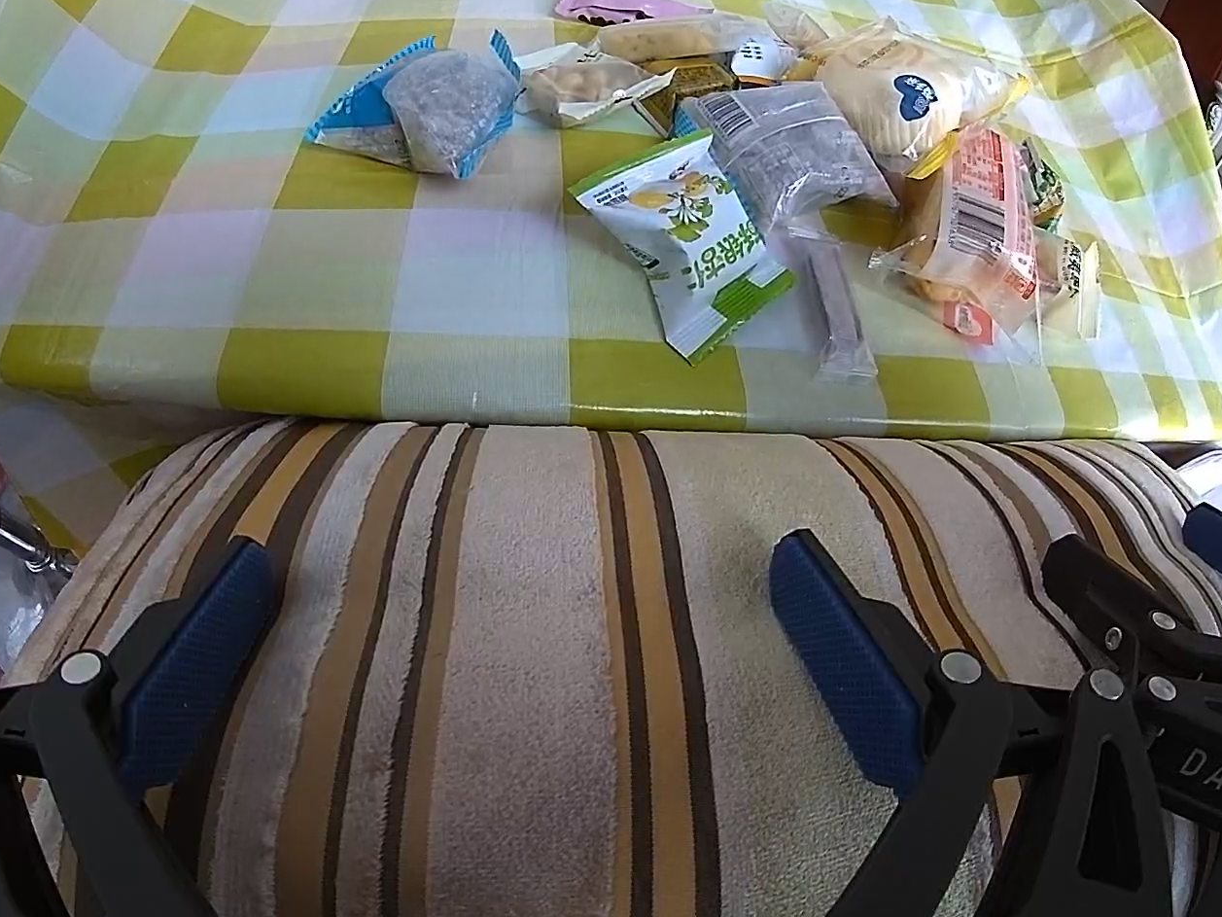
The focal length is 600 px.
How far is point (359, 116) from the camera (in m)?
0.215
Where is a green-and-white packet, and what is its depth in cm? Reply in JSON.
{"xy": [690, 233], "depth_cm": 17.9}
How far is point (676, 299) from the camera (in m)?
0.191
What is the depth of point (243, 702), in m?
0.088
